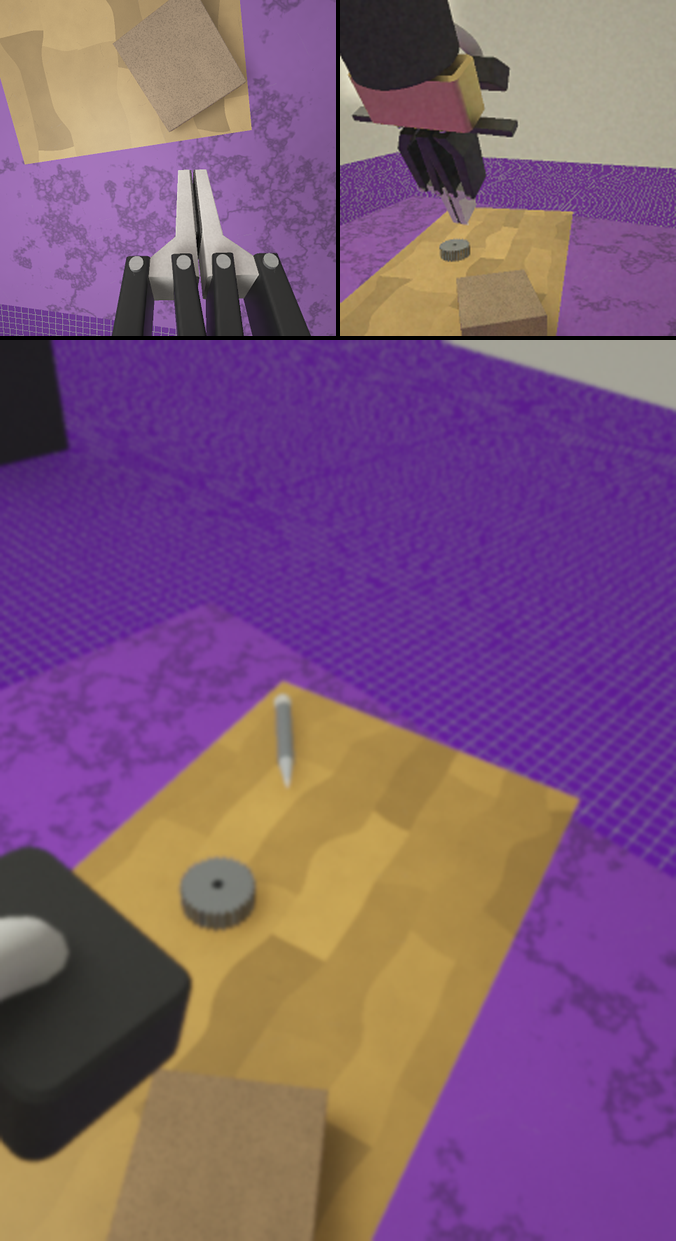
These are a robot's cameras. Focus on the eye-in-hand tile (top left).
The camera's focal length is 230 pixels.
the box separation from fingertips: 17.0 cm
